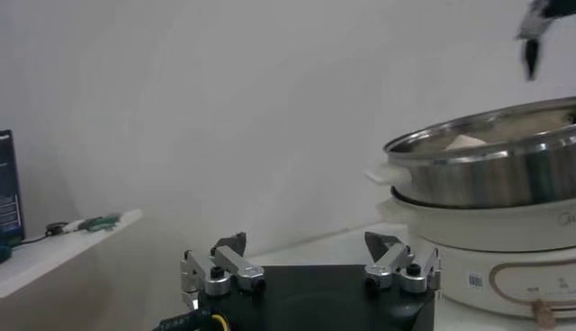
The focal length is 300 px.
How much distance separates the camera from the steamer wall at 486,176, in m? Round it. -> About 0.32m
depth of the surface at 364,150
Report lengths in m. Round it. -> About 0.72m
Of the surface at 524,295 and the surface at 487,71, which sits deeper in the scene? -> The surface at 487,71
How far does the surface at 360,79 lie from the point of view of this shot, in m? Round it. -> About 0.69m
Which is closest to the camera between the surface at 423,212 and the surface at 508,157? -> The surface at 508,157
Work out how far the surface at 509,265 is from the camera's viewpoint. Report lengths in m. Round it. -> About 0.33m
